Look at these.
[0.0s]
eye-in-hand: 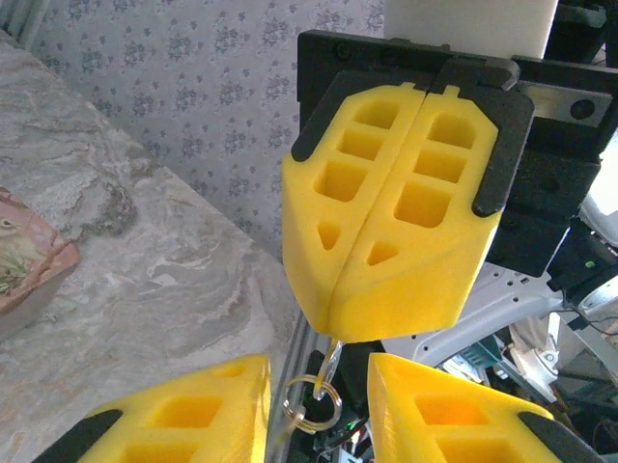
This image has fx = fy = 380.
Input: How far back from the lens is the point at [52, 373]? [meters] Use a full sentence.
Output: The camera sees the point at [52, 373] at a depth of 0.330 m.
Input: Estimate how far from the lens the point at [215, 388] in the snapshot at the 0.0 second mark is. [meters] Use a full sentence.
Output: The distance between the lens and the point at [215, 388] in the snapshot at the 0.0 second mark is 0.072 m.
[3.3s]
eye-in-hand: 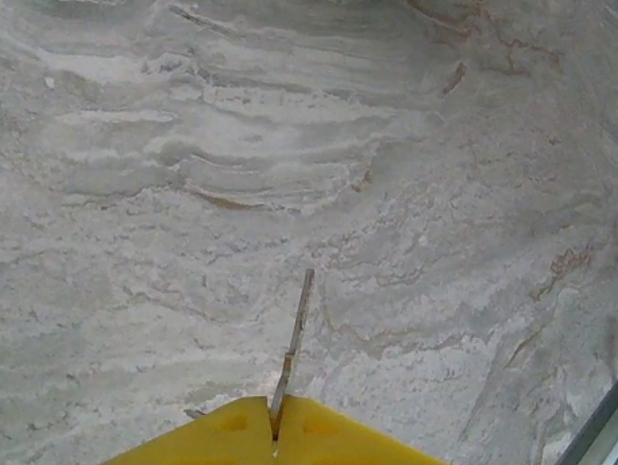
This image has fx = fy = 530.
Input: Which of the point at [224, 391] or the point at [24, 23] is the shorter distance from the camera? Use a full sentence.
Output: Comparing the point at [224, 391] with the point at [24, 23], the nearer to the camera is the point at [24, 23].
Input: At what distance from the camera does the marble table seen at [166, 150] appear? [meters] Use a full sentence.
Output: Looking through the camera, the marble table seen at [166, 150] is about 0.150 m away.
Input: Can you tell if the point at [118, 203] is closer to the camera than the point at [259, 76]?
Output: yes
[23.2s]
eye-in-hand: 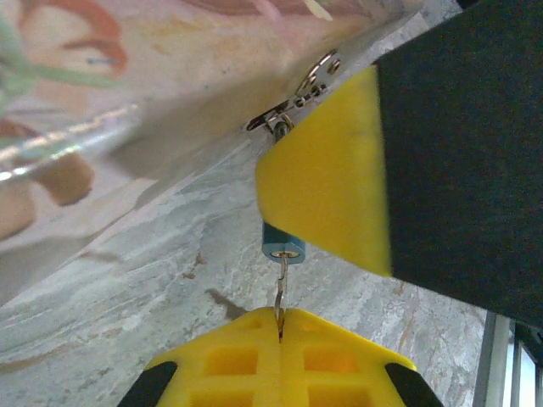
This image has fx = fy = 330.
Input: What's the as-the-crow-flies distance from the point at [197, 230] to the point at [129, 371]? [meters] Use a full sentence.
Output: The 3D distance between the point at [197, 230] and the point at [129, 371] comes to 0.055 m.
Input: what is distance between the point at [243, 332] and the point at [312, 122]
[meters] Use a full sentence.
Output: The distance of the point at [243, 332] from the point at [312, 122] is about 0.049 m.
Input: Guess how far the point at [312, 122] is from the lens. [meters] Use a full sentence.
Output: The range from the camera to the point at [312, 122] is 0.062 m.
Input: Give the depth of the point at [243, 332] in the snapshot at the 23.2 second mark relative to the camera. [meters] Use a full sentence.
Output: The camera sees the point at [243, 332] in the snapshot at the 23.2 second mark at a depth of 0.076 m.
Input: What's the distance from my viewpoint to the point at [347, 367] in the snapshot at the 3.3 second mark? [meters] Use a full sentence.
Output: Measured from the camera, the point at [347, 367] in the snapshot at the 3.3 second mark is 0.188 m away.
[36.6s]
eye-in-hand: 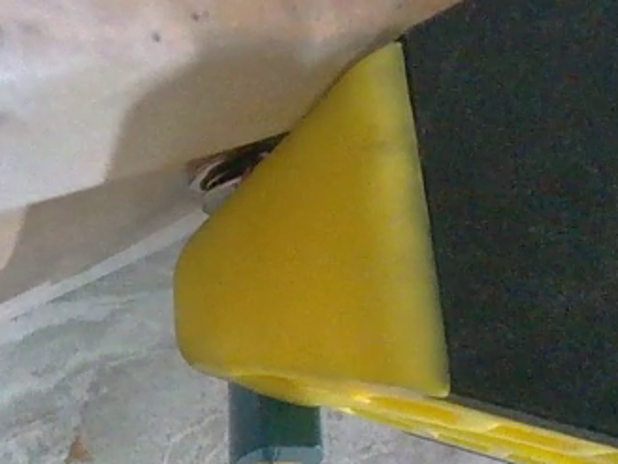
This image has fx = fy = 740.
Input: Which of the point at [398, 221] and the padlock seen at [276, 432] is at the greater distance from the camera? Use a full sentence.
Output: Of the point at [398, 221] and the padlock seen at [276, 432], the more remote from the camera is the padlock seen at [276, 432].
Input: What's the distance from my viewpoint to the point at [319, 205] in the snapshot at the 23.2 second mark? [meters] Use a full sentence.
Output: The point at [319, 205] in the snapshot at the 23.2 second mark lies at roughly 0.062 m from the camera.
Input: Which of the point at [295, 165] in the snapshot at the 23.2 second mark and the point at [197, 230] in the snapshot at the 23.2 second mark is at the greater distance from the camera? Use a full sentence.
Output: Ranking the point at [295, 165] in the snapshot at the 23.2 second mark and the point at [197, 230] in the snapshot at the 23.2 second mark by depth, the farther comes out as the point at [197, 230] in the snapshot at the 23.2 second mark.
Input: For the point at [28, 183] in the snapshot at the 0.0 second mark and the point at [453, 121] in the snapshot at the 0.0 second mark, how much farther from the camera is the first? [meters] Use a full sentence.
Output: The depth gap between the point at [453, 121] in the snapshot at the 0.0 second mark and the farther point at [28, 183] in the snapshot at the 0.0 second mark is 0.355 m.
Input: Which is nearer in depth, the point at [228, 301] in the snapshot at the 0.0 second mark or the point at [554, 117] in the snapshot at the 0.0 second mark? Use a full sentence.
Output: Between the point at [228, 301] in the snapshot at the 0.0 second mark and the point at [554, 117] in the snapshot at the 0.0 second mark, the one closer to the camera is the point at [554, 117] in the snapshot at the 0.0 second mark.
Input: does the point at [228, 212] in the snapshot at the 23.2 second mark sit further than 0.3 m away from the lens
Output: no
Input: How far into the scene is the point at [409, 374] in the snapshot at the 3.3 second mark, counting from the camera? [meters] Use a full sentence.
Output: Along the camera's viewing axis, the point at [409, 374] in the snapshot at the 3.3 second mark is 0.209 m out.
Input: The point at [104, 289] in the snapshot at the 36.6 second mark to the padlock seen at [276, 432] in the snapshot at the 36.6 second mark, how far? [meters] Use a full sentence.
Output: distance from the point at [104, 289] in the snapshot at the 36.6 second mark to the padlock seen at [276, 432] in the snapshot at the 36.6 second mark is roughly 0.066 m
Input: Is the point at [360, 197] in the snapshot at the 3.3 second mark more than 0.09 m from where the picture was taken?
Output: yes
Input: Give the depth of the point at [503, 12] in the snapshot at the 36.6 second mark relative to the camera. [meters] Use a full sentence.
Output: The range from the camera to the point at [503, 12] in the snapshot at the 36.6 second mark is 0.071 m.
